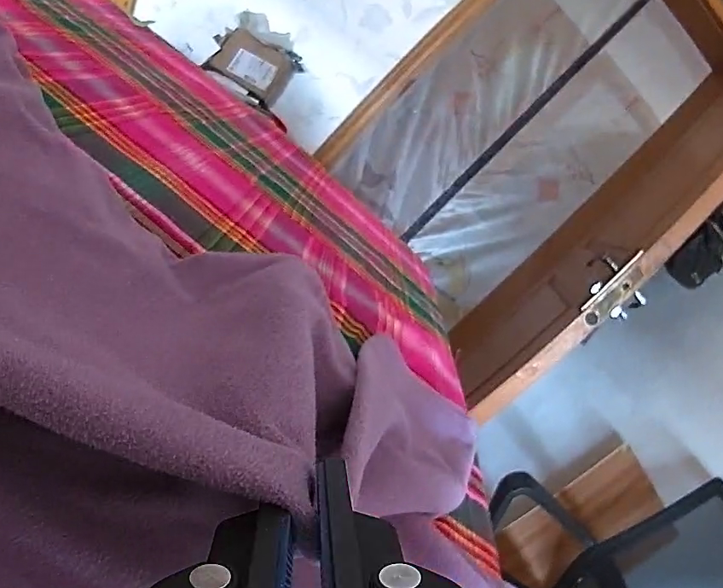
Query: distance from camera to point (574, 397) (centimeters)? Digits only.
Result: 146
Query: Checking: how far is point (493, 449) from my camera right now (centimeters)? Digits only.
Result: 161
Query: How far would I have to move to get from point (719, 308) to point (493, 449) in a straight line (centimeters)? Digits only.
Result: 84
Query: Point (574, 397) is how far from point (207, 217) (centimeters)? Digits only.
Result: 139
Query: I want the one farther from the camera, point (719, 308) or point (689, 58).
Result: point (689, 58)
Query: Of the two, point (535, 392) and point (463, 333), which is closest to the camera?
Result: point (535, 392)
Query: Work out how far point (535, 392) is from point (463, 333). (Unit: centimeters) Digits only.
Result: 41
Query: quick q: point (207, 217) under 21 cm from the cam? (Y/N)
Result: N
